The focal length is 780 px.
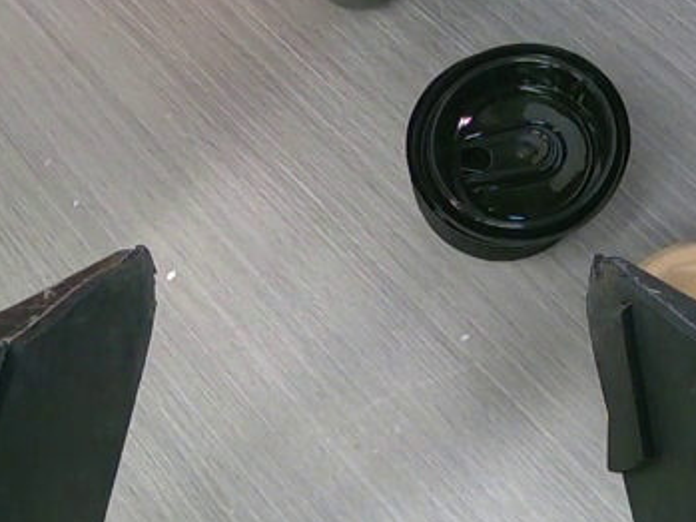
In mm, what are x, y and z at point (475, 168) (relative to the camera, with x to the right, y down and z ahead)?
(56, -41, 337)

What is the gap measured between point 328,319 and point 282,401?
0.166 ft

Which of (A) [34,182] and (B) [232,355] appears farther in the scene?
(A) [34,182]

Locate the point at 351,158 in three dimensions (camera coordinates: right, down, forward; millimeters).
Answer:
(3, -58, 439)

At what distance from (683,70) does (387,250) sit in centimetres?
18.3

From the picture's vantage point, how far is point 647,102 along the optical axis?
1.306 ft

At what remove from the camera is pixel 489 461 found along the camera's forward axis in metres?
0.404

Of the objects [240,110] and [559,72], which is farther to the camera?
[240,110]

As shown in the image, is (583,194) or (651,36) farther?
(651,36)

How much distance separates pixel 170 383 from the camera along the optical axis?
454 mm

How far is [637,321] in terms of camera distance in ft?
0.391

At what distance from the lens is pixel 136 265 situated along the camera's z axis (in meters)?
0.143

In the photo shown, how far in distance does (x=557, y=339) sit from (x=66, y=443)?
0.321 metres

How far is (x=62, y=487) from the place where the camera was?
4.48 inches

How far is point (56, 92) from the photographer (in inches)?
19.49

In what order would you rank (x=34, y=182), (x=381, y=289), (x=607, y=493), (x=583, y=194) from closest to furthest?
(x=583, y=194) → (x=607, y=493) → (x=381, y=289) → (x=34, y=182)

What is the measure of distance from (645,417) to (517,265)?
296 millimetres

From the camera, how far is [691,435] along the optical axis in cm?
10.0

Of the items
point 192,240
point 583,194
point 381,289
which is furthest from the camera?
point 192,240

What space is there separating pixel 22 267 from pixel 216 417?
0.514 feet

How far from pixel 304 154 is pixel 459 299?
12.1 cm

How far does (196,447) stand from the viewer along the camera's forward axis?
0.447 m

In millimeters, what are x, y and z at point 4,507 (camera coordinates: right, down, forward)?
(-41, 29, 97)
